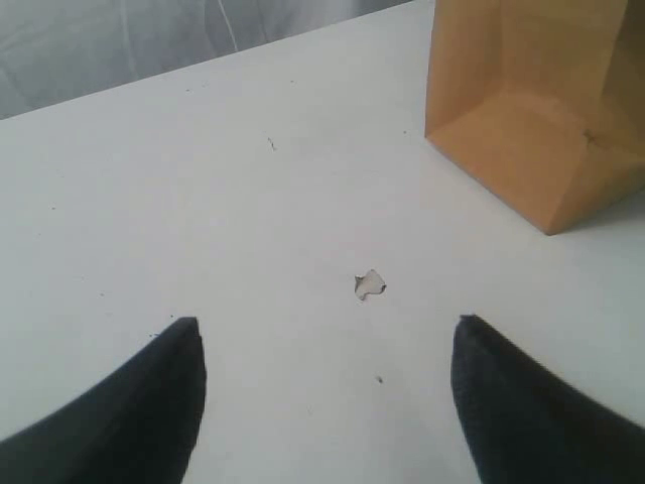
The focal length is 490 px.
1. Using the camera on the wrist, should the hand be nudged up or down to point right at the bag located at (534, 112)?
Up.
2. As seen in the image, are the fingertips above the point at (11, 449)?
Yes.
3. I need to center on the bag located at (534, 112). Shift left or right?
Right.
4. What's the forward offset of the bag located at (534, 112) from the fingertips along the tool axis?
19.3 cm.
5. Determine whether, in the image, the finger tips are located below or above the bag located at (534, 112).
Below.
